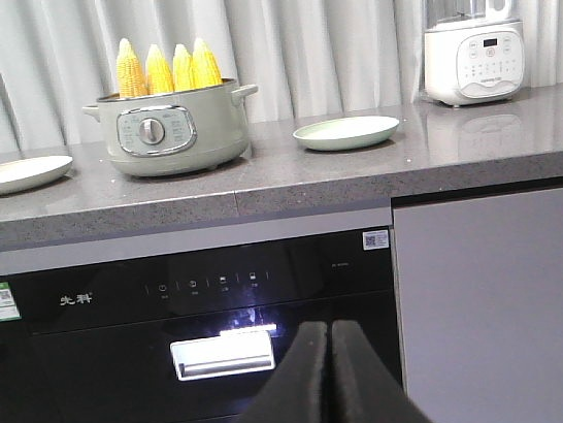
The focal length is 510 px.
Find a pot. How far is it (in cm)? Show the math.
Location: (181, 131)
Edge pixels: (104, 139), (245, 120)
Size in pixels = √((245 - 104)² + (139 - 120)²) = 142 px
Real size ≈ 23.4 cm
Distance from the camera = focal length · real size / size in pixels = 510 · 23.4 / 142 = 84.0 cm
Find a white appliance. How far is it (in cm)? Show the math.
Location: (472, 36)
Edge pixels: (425, 53), (523, 53)
Size in pixels = 523 - 425 = 98 px
Real size ≈ 21.7 cm
Distance from the camera = focal length · real size / size in pixels = 510 · 21.7 / 98 = 112.9 cm
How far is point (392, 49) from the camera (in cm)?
129.0
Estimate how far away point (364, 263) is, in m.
0.811
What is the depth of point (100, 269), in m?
0.795
